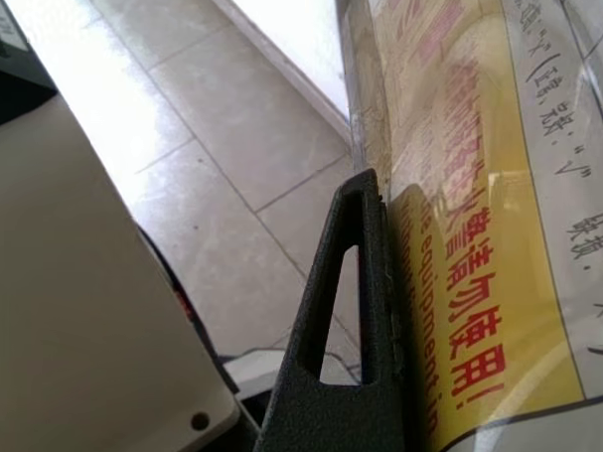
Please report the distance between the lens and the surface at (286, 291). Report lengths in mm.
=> 1426
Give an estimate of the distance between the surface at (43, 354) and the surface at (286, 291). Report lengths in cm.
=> 114.1
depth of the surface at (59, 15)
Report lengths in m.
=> 2.029
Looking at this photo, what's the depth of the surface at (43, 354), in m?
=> 0.292
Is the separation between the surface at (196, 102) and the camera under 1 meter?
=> No.
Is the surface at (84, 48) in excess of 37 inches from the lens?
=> Yes.
